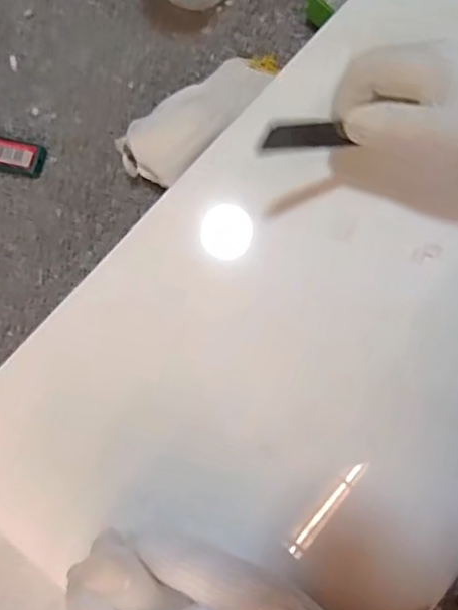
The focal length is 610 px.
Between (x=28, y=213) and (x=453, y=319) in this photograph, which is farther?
(x=28, y=213)

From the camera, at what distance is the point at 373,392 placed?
394 millimetres

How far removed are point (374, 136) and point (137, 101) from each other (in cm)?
21.7

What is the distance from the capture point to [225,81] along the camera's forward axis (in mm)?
462

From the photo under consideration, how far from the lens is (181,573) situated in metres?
0.327

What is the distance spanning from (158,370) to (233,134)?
0.167 metres

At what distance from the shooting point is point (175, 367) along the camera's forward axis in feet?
1.319

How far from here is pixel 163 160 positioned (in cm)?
44.5

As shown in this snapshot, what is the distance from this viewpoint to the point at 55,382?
39.8cm

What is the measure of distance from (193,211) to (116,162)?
10.6 cm

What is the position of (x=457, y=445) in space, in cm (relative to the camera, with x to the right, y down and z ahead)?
(15.2, 9.3, 38.8)

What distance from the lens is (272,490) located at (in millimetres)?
382

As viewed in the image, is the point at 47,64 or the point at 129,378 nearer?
the point at 129,378

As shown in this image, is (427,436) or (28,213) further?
(28,213)

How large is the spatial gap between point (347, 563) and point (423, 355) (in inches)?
5.55

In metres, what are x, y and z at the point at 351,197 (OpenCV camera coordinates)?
(0.085, -0.072, 0.407)

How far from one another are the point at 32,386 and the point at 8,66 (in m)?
0.274

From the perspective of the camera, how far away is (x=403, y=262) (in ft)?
1.316

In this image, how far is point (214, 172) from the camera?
1.369 feet

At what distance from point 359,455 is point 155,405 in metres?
0.135

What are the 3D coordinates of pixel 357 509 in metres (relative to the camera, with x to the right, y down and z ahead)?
(0.084, 0.132, 0.385)
